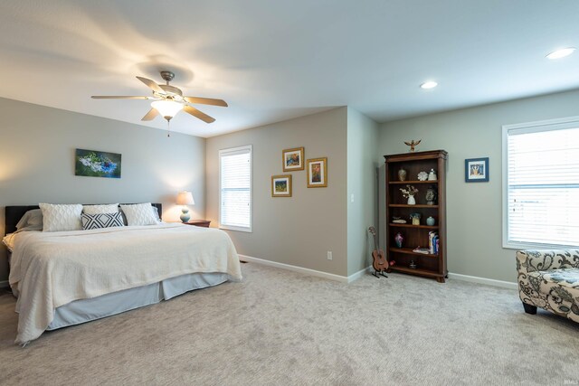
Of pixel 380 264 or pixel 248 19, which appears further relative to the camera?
pixel 380 264

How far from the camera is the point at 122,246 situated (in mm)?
2877

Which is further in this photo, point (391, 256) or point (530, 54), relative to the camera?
point (391, 256)

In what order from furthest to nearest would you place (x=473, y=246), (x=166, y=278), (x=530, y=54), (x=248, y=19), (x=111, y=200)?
(x=111, y=200)
(x=473, y=246)
(x=166, y=278)
(x=530, y=54)
(x=248, y=19)

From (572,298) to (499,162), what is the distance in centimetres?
188

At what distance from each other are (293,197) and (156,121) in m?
2.62

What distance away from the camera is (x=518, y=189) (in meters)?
3.62

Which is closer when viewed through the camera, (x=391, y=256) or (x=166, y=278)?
(x=166, y=278)

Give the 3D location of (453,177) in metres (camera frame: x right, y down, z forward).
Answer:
(2.36, -0.22, 4.05)

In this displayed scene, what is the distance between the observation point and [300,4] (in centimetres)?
186

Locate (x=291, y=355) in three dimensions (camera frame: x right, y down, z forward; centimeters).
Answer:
(2, 121, 210)

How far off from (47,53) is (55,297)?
211 centimetres

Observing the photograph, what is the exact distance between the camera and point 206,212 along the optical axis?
6004 millimetres

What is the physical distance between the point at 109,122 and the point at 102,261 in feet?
9.20

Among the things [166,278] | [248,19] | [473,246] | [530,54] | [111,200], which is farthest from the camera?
[111,200]

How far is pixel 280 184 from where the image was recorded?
4680mm

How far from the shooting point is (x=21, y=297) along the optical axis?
244 centimetres

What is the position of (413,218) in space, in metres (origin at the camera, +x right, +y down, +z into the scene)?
(1.88, 0.38, 4.25)

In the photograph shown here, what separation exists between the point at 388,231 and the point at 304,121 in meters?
2.18

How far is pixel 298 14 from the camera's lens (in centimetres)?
196

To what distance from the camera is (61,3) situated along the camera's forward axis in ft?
6.02

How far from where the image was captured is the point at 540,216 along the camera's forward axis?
3496mm

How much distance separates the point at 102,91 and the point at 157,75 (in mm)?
978
